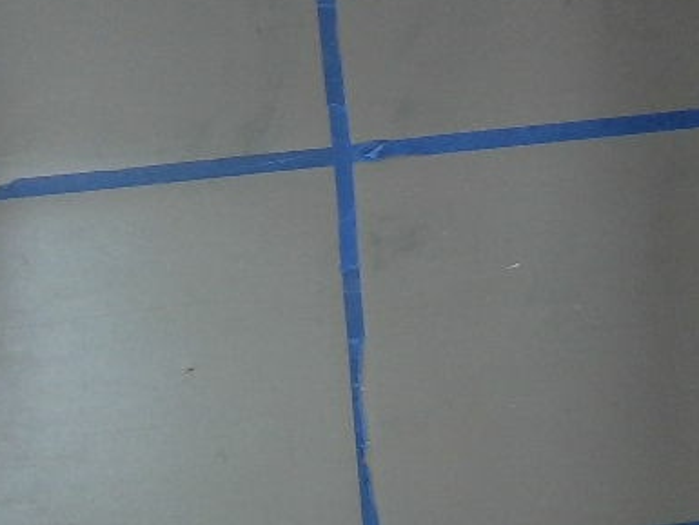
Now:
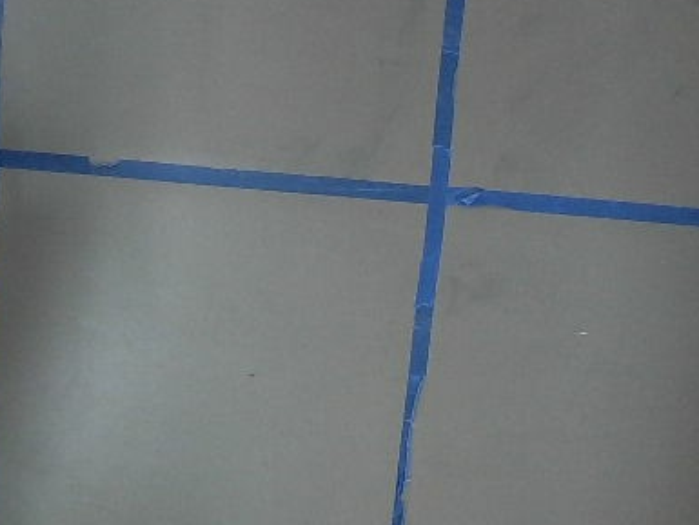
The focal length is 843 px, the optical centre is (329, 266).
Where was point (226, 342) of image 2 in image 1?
[159, 342]
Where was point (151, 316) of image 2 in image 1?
[79, 330]
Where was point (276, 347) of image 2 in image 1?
[211, 337]
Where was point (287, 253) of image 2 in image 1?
[202, 241]
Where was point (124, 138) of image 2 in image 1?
[12, 157]
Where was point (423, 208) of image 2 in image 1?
[330, 170]
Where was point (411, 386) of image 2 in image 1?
[353, 350]
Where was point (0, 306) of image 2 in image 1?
out of view
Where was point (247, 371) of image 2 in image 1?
[186, 366]
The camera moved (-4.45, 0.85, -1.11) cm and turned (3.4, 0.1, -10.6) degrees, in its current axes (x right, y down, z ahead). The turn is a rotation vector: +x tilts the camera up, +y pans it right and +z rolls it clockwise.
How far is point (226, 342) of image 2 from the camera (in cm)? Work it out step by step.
In image 1: (159, 342)
Lens distortion: small
With the camera's turn undone = (159, 342) rotated by (-3.4, -0.1, 10.6) degrees = (141, 359)
Shift in x = 141 - 226 = -85 px
Pixels from centre = 141 - 329 = -188 px
Depth = (focal length · move right - pixels from centre · move ahead) / shift = (843 · (-4.45) - (-188) · (-1.11)) / (-85) = (-3751.35 - 208.68) / (-85) = -3960.03 / (-85) = 46.6 cm
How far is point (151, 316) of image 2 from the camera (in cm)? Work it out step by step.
In image 1: (79, 330)
Lens distortion: small
With the camera's turn undone = (79, 330) rotated by (-3.4, -0.1, 10.6) degrees = (64, 333)
Shift in x = 64 - 151 = -87 px
Pixels from centre = 64 - 329 = -265 px
Depth = (focal length · move right - pixels from centre · move ahead) / shift = (843 · (-4.45) - (-265) · (-1.11)) / (-87) = (-3751.35 - 294.15) / (-87) = -4045.5 / (-87) = 46.5 cm
